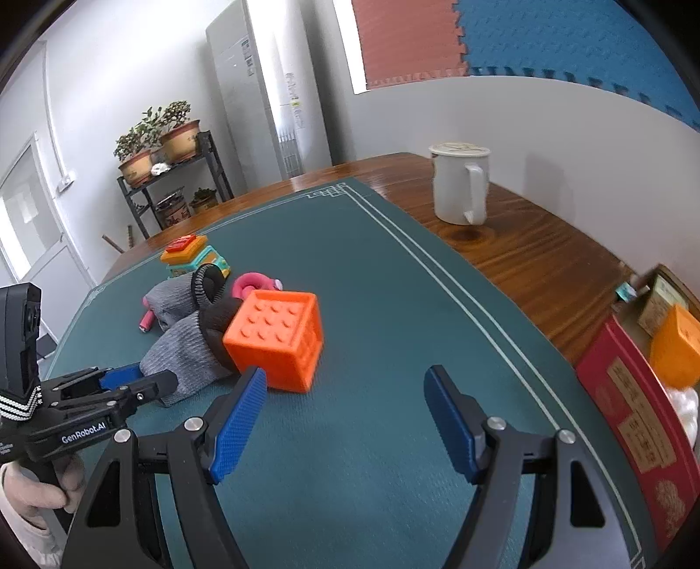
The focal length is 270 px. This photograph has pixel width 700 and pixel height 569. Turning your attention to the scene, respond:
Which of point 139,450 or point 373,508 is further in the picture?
point 373,508

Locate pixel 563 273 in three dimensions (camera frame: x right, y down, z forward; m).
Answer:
(0.241, -0.027, 0.222)

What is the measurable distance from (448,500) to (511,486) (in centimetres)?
9.5

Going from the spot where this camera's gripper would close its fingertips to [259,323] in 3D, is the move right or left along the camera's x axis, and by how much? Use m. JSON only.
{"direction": "left", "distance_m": 0.058}

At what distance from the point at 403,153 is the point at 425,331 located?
680 mm

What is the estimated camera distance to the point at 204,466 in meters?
0.06

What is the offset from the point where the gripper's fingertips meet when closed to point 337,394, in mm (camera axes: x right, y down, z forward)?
(-6, 31, 51)

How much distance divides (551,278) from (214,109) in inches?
72.51

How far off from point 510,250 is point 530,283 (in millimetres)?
63

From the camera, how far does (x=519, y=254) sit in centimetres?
25.9

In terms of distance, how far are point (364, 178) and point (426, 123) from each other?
0.26 m

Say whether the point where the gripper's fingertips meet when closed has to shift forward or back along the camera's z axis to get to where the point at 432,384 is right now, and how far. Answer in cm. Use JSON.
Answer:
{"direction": "back", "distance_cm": 2.9}

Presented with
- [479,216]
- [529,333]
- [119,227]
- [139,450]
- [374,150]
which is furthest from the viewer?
[119,227]

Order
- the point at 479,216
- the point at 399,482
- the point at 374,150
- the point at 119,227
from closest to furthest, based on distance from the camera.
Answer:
the point at 399,482 → the point at 479,216 → the point at 374,150 → the point at 119,227

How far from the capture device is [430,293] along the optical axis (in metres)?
0.24

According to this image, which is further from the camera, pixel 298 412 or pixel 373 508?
pixel 298 412

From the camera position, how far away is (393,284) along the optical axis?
0.842 ft

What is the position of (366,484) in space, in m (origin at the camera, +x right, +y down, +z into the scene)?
(0.013, 0.108, 0.129)

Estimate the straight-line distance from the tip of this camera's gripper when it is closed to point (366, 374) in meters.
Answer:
0.06

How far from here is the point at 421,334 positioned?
0.21 m

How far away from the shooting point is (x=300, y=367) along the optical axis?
168 mm

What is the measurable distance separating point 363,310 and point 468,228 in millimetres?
194

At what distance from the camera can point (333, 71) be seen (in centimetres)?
99.0

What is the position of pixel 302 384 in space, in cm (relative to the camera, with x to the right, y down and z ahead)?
(-2.8, 5.9, 17.7)

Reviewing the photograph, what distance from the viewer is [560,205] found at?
0.992ft

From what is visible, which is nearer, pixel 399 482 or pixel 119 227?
pixel 399 482

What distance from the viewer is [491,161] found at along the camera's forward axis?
41.9 centimetres
